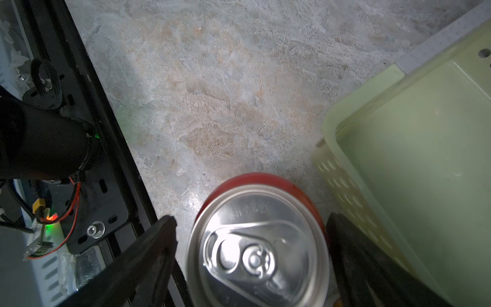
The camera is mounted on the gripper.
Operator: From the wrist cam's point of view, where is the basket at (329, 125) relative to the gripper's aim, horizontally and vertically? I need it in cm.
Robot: 5.1 to the right, then 5.2 up
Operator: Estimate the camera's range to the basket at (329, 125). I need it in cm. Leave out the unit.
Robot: 11.1
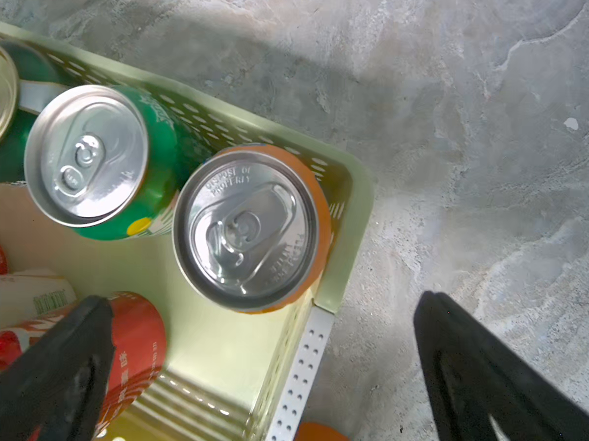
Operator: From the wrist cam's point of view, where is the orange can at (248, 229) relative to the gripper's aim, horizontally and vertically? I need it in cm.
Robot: 0.5 to the left, then 1.8 up
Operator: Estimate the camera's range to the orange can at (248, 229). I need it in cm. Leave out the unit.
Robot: 11.9
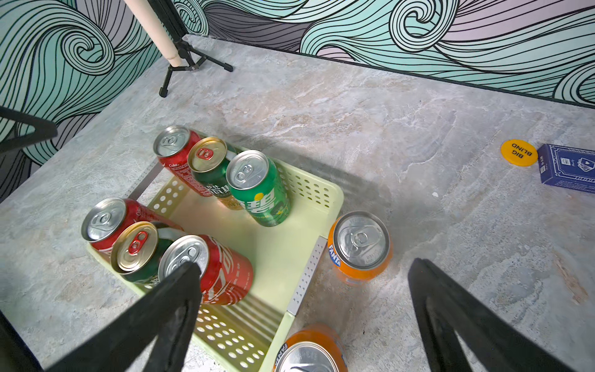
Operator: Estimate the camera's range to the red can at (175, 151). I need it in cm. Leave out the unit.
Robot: 30.4
